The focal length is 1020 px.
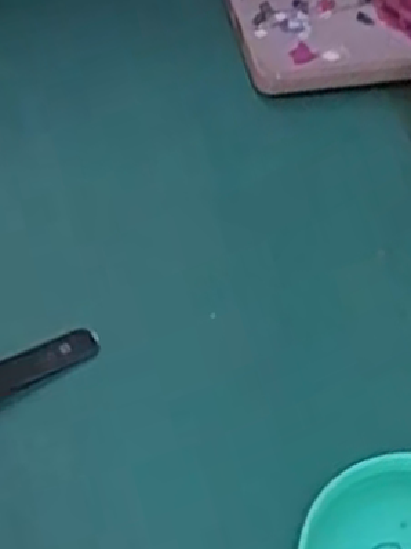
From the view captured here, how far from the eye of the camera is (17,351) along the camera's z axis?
11.91 inches

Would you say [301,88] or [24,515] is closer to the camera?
[24,515]

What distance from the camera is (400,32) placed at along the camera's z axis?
1.313 feet

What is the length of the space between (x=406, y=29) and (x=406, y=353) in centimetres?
14.7

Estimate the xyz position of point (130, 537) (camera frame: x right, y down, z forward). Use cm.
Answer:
(-2.0, 7.0, 27.2)

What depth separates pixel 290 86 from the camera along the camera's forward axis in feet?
1.27

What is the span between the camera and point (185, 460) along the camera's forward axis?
0.29 meters

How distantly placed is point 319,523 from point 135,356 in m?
0.07

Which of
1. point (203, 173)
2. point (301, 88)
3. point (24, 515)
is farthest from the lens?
point (301, 88)

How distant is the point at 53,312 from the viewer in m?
0.31

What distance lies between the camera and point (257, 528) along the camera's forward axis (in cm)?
27.3

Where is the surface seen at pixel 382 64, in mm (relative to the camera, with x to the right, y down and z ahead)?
(68, -80, 390)

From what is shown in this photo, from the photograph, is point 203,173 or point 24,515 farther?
point 203,173

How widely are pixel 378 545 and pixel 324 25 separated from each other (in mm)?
214

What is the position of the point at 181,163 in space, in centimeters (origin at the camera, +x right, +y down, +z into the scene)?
(-0.8, -3.8, 34.8)

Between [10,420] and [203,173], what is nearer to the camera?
[10,420]

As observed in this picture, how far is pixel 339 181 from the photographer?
0.35 m

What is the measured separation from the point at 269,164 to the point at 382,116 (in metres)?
0.05

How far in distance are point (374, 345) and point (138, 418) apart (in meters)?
0.08

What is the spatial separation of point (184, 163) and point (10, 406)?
0.346 feet

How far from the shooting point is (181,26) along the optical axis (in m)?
0.39

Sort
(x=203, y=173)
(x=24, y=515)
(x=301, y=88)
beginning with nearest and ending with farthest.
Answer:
(x=24, y=515), (x=203, y=173), (x=301, y=88)

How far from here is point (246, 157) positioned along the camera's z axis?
1.178ft
